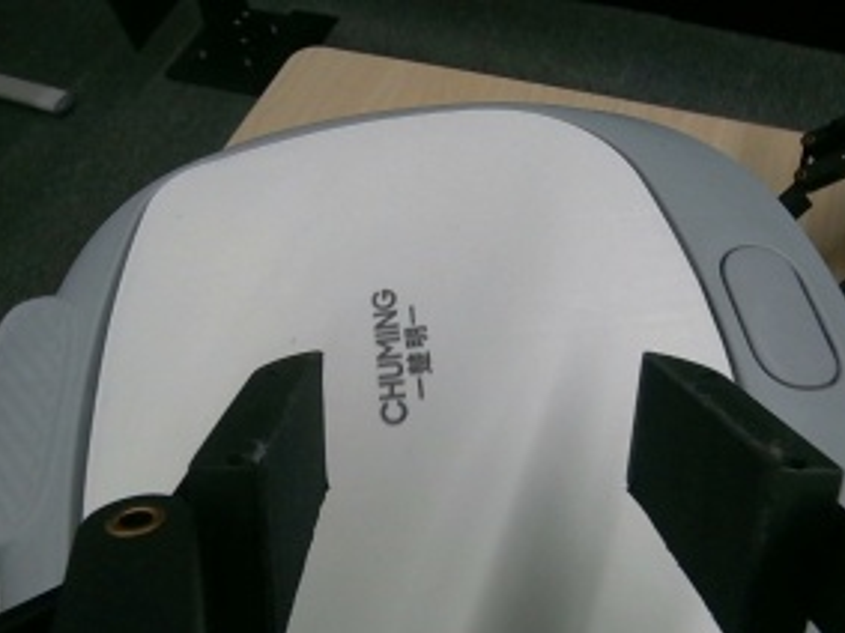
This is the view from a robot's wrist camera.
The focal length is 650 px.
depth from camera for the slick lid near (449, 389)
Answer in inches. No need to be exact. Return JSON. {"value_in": 6}
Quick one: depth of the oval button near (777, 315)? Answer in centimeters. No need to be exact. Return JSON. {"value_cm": 16}
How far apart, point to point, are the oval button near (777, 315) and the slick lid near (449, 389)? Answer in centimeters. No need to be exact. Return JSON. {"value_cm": 8}
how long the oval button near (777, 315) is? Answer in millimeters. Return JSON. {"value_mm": 40}
